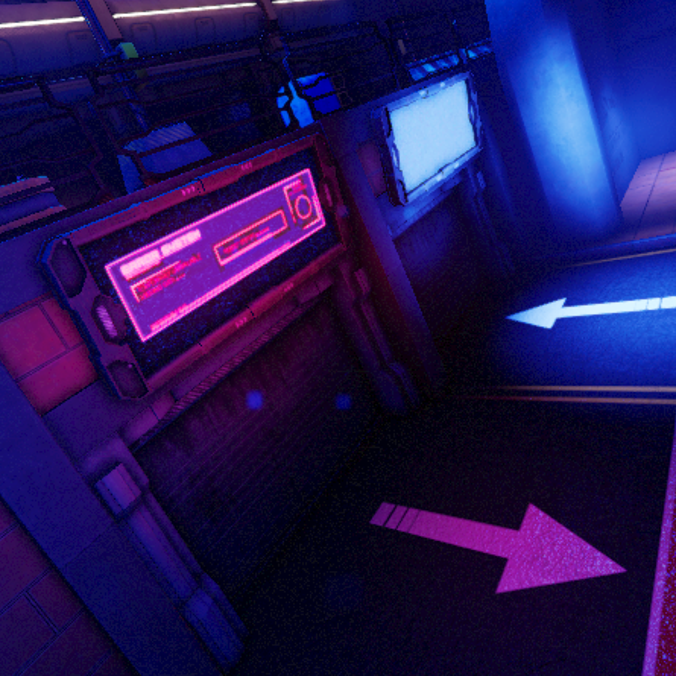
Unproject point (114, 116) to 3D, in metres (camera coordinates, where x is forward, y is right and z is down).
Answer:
(10.36, -4.93, -4.93)

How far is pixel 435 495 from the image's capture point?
6.47 m

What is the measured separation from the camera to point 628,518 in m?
5.06

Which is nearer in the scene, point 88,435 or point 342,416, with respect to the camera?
point 88,435

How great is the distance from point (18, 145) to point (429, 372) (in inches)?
361

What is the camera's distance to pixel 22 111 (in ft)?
30.5

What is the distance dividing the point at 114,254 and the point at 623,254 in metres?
9.99

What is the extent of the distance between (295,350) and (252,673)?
12.4 feet

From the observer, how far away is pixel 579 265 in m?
10.5

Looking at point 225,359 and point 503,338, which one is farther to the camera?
point 503,338

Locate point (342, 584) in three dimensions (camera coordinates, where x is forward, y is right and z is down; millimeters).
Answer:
(5906, 57, 2801)

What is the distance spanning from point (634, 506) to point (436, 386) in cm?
356

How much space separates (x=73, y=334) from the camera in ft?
14.8

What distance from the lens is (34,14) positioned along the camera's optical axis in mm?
8689

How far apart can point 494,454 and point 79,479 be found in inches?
193

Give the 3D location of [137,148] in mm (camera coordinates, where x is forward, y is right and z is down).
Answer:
(5828, -2473, -2361)

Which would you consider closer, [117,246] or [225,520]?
[117,246]

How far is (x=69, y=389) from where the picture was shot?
447 cm

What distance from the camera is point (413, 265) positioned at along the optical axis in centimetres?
962

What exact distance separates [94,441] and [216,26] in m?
11.4

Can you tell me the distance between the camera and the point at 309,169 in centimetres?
605

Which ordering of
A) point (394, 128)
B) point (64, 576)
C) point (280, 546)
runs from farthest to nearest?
1. point (394, 128)
2. point (280, 546)
3. point (64, 576)

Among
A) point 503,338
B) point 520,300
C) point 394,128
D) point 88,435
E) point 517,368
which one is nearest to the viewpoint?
point 88,435
